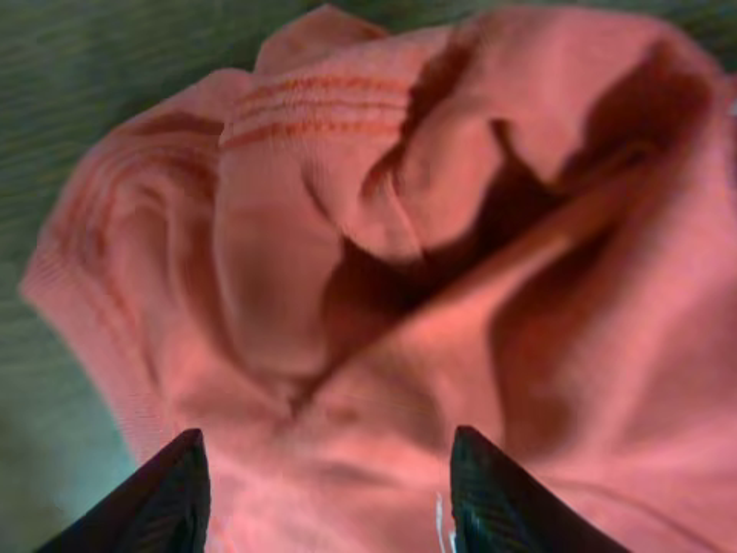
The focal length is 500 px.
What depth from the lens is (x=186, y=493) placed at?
79 millimetres

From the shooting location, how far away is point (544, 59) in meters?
0.098

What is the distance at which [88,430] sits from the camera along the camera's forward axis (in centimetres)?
15.4

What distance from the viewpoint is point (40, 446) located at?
0.155 m

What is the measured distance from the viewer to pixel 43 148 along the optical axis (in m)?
0.131

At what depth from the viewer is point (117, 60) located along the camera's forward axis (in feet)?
0.412

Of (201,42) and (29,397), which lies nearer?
(201,42)

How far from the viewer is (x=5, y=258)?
139mm

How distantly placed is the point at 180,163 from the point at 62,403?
8.9cm

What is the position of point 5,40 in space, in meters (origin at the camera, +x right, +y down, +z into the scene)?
(-0.096, -0.062, 0.124)

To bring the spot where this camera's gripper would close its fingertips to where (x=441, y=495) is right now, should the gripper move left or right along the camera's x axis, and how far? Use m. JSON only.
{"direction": "right", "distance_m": 0.028}

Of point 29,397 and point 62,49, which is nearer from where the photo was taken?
point 62,49

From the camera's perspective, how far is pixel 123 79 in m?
0.127

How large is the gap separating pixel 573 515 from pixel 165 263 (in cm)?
10.8

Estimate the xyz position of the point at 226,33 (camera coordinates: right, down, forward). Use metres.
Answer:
(-0.036, -0.062, 0.124)

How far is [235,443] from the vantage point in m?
0.134

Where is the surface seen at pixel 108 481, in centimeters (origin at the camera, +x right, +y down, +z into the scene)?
(-8.6, 6.8, 15.9)

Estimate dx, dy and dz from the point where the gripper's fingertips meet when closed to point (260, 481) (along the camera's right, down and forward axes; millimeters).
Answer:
(-23, 24, 45)

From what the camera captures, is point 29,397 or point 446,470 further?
point 29,397

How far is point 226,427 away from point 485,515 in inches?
3.21

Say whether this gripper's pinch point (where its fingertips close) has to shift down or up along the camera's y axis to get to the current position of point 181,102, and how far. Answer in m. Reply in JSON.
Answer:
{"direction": "up", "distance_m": 0.079}

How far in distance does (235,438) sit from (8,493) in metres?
0.095

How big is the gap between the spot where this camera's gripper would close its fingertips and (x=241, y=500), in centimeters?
6.8

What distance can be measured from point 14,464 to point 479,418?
0.152 meters

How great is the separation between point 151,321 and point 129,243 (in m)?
0.022
